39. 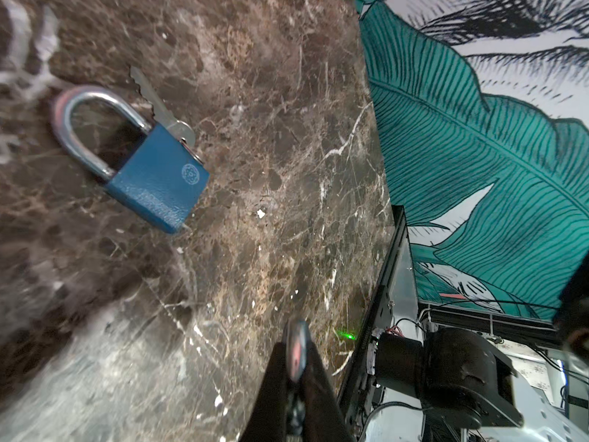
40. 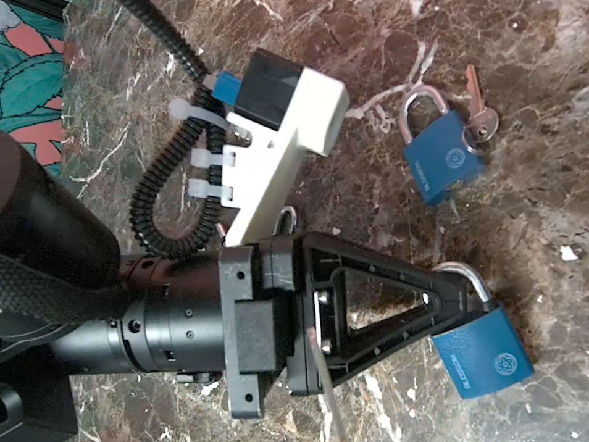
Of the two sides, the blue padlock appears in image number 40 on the right.
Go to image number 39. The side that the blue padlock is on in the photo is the left.
